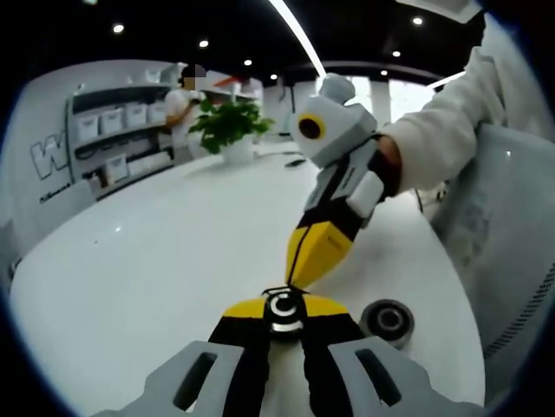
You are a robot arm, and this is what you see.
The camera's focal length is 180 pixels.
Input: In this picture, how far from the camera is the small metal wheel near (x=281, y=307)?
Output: 11.6 centimetres, roughly.
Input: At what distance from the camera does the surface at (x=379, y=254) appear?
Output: The camera is 18.1 centimetres from the surface at (x=379, y=254).
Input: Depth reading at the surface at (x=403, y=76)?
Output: Roughly 310.0 centimetres from the viewpoint.
